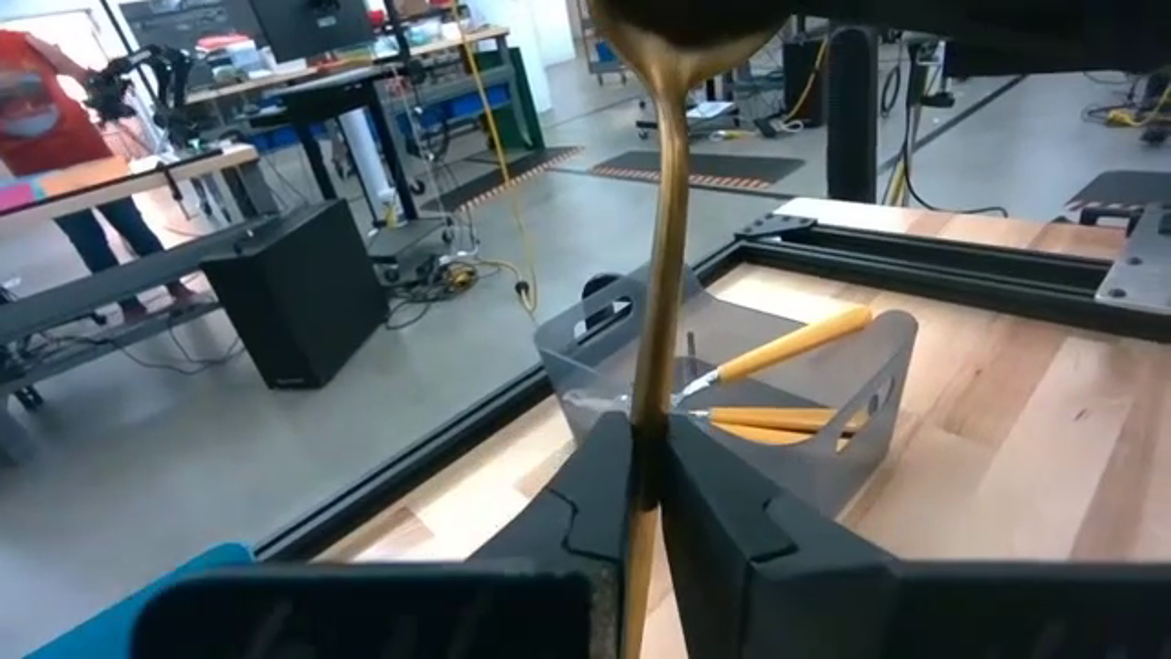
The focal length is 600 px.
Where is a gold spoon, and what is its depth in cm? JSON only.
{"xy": [681, 39], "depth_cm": 8.3}
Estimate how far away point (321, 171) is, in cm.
298.7
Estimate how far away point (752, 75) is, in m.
4.542
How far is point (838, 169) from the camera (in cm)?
170.7
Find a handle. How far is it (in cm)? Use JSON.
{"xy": [815, 335], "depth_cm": 35.8}
